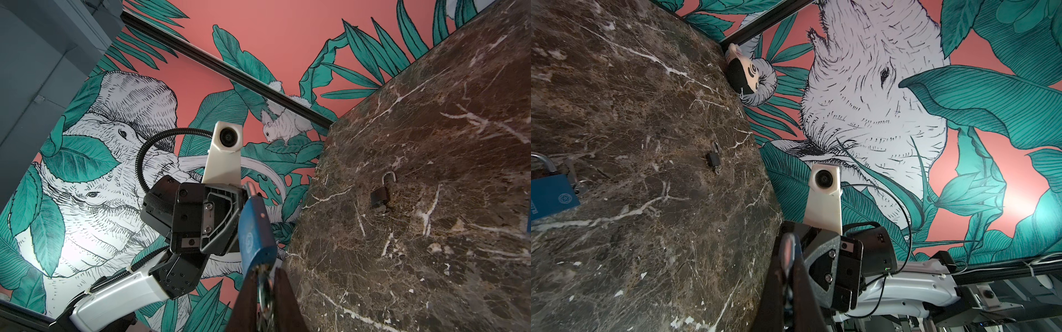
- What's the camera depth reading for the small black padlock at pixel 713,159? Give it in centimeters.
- The depth is 41.9 cm.
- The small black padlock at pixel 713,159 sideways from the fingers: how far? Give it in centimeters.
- Maybe 16.8 cm to the left.
